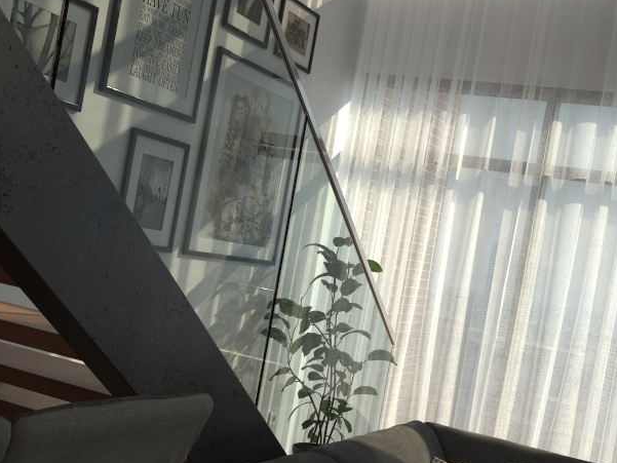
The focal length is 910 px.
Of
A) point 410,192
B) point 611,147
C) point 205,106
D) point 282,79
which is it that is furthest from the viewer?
point 410,192

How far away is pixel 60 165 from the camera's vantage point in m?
1.81

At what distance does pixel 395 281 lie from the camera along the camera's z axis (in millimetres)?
5311

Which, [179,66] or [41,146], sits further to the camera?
[179,66]

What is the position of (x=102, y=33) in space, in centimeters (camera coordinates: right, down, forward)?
(-43, -41, 193)

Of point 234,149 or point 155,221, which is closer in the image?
point 155,221

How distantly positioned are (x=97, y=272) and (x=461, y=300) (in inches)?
138

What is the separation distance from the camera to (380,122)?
5359 mm

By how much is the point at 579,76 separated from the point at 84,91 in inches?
144

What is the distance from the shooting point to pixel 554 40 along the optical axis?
4946 millimetres

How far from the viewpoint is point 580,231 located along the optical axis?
4787 millimetres

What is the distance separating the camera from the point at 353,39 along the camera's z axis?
5.54m

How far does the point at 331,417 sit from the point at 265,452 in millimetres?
541

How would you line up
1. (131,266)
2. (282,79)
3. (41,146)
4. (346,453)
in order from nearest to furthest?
1. (41,146)
2. (131,266)
3. (282,79)
4. (346,453)

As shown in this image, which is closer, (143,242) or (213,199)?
(143,242)

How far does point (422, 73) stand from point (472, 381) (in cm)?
179

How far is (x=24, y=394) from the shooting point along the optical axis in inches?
124

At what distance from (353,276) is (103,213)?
4.71 ft

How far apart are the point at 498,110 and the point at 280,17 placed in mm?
1309

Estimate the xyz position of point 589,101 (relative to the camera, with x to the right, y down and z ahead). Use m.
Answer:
(1.55, -0.72, 4.98)

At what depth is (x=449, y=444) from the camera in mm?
3421

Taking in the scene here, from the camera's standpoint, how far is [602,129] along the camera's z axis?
4.78 metres

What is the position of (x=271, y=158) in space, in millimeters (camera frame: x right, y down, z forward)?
(-105, -208, 2611)
